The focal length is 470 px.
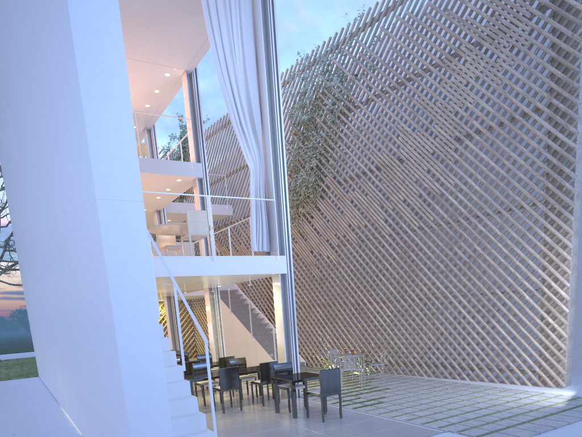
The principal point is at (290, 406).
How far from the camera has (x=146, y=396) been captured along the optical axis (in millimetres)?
2112

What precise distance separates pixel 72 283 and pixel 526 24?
4.38 m

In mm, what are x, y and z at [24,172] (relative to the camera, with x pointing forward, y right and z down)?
(4419, -2522, -2209)

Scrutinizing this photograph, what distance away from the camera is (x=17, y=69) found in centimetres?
351

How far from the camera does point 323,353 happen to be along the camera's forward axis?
22.6 ft

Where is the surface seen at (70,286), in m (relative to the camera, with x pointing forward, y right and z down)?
(2.99, -1.41, -0.77)

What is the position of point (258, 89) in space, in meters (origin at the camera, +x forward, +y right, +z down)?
(4.25, -0.29, -2.89)

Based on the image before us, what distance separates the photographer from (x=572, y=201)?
4071 millimetres

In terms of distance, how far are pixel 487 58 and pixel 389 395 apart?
128 inches

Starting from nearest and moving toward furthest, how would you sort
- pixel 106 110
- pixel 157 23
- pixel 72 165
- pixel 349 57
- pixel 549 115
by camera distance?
pixel 106 110, pixel 72 165, pixel 549 115, pixel 157 23, pixel 349 57

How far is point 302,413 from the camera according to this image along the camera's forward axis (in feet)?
13.3

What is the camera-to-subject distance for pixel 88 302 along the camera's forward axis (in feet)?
8.08

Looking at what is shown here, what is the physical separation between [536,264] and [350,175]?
251 cm

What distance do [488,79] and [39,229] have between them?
14.1ft

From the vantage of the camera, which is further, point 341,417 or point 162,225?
point 162,225

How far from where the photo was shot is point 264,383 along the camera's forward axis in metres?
4.43

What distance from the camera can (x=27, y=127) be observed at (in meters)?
3.56

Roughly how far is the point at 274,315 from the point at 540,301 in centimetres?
432

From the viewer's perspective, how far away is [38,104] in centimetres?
284

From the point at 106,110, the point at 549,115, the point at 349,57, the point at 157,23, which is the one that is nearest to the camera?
the point at 106,110

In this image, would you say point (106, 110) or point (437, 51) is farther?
point (437, 51)

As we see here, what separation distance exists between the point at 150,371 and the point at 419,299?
4.19 m

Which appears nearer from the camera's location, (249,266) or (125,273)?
(125,273)
